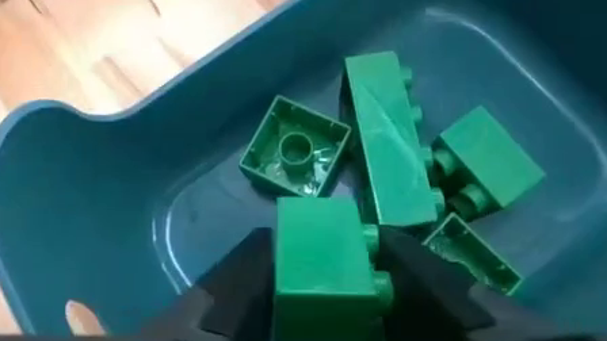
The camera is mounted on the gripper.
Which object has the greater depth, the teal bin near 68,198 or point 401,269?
The teal bin near 68,198.

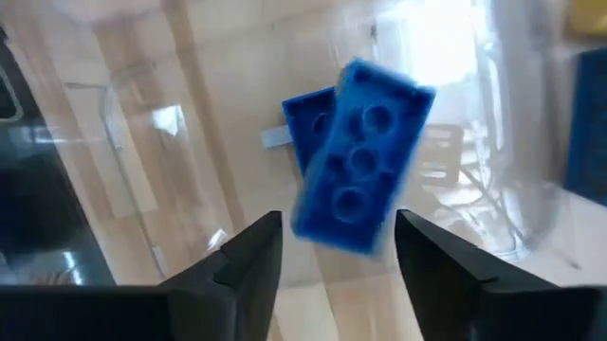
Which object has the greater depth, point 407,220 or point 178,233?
Point 178,233.

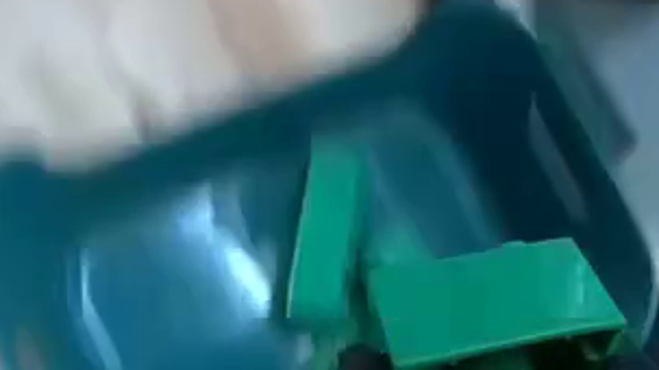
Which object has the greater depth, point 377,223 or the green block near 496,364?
Point 377,223.

